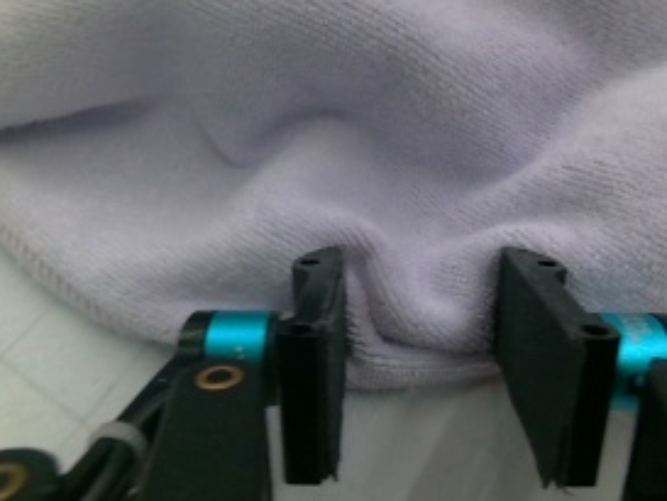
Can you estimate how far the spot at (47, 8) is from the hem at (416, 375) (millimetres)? ~93 mm
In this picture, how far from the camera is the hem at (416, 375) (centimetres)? ~9.4 cm
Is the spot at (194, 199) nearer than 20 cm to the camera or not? yes
